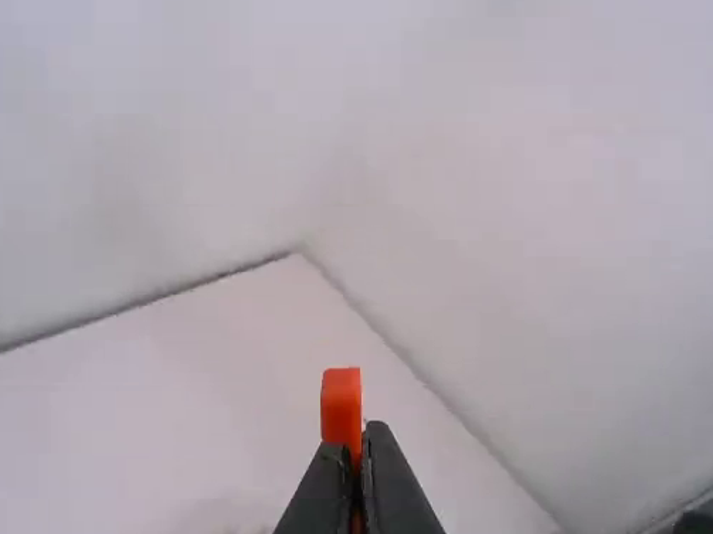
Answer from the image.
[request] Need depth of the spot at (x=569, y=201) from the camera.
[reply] 35.0 in.
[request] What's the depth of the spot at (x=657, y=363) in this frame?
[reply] 34.8 in.
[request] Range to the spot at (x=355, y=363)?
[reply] 36.5 in.
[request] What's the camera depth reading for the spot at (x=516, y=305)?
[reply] 37.5 in.
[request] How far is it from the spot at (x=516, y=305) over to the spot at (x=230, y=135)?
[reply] 23.2 in.
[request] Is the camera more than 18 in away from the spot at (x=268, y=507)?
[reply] Yes.
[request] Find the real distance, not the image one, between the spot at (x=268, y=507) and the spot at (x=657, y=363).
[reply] 25.6 in.
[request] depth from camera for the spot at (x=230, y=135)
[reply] 22.6 in.
